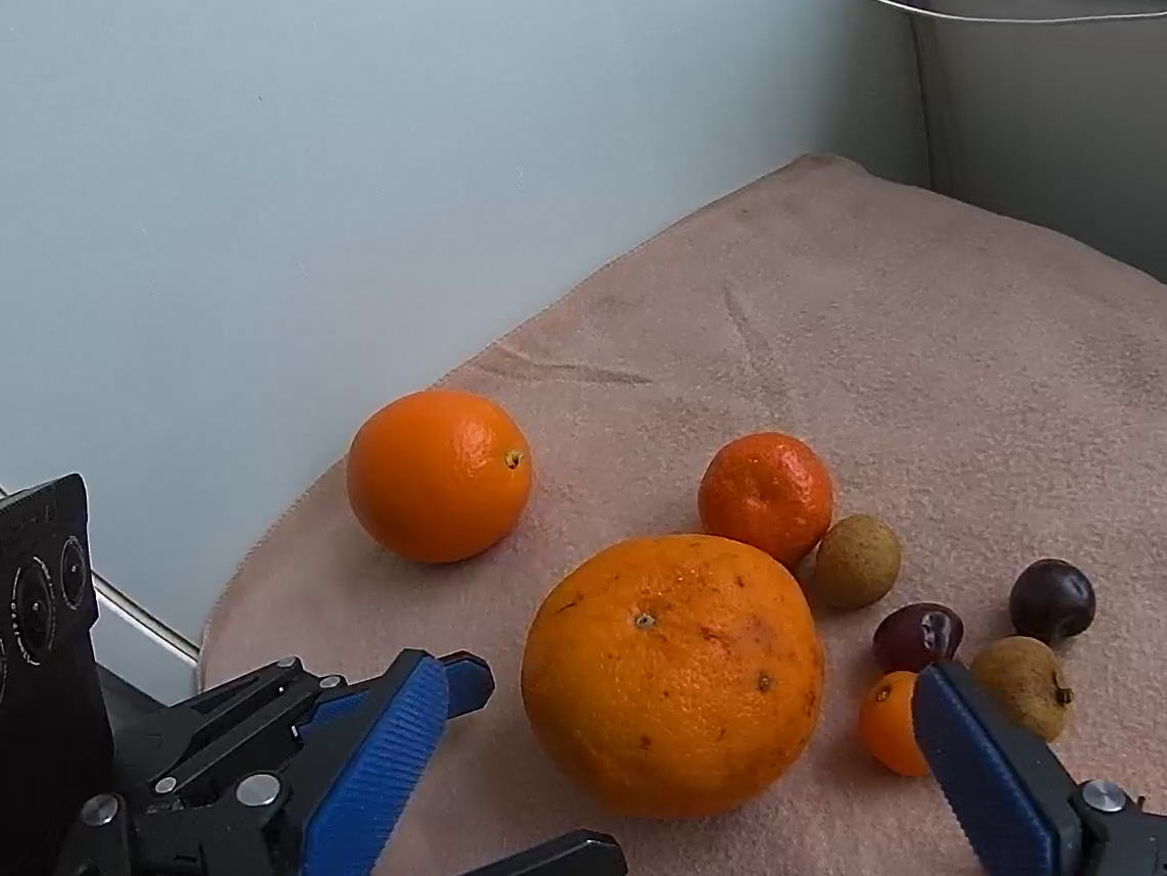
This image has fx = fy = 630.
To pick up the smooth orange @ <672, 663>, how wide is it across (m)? To grasp the smooth orange @ <672, 663>, the gripper must open about 0.070 m.
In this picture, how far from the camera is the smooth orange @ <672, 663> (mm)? The camera sees the smooth orange @ <672, 663> at a depth of 127 mm.
